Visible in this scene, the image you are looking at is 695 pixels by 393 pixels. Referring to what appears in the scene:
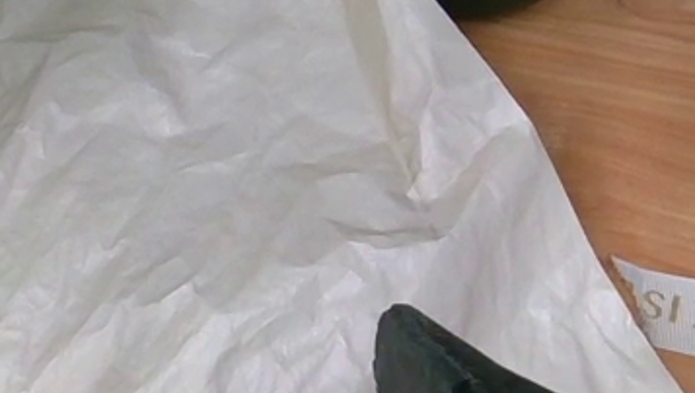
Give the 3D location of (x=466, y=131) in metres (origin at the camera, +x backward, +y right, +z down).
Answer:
(-0.292, 0.038, -0.022)

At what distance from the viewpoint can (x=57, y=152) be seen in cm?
32.8

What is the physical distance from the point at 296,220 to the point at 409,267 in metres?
0.046

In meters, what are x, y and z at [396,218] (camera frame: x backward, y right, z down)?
(-0.291, 0.015, 0.008)

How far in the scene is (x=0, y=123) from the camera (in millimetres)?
335

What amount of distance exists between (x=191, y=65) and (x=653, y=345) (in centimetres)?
19.8

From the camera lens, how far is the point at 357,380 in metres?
0.273

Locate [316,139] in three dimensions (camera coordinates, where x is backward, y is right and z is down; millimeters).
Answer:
(-318, -13, -22)

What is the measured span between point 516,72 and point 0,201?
0.208 m

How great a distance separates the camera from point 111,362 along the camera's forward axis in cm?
29.2

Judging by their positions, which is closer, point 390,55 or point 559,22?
point 390,55

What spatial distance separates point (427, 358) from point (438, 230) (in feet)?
0.568

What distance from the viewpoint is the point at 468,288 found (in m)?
0.279

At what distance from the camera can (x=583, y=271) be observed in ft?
0.947

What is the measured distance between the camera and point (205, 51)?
13.45 inches

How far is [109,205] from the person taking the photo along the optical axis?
1.040ft

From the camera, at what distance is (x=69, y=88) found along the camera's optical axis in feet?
1.107

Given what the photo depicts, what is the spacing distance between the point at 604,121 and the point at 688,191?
0.037 meters

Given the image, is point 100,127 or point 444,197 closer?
point 444,197

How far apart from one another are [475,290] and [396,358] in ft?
0.498
